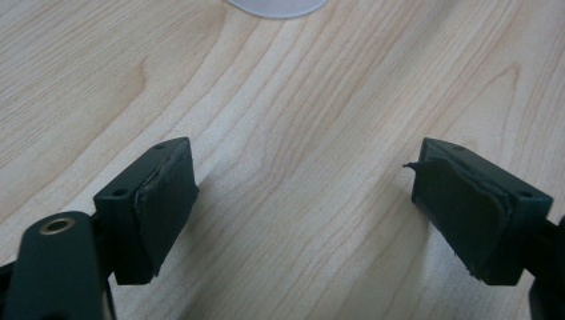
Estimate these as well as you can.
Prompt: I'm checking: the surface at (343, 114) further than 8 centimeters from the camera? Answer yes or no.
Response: yes

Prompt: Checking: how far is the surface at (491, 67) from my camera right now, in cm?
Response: 12.7 centimeters

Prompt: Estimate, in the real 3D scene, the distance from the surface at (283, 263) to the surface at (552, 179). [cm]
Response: 10.3 centimeters

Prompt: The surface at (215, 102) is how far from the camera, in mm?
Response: 119 millimeters

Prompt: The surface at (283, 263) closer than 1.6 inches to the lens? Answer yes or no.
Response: no

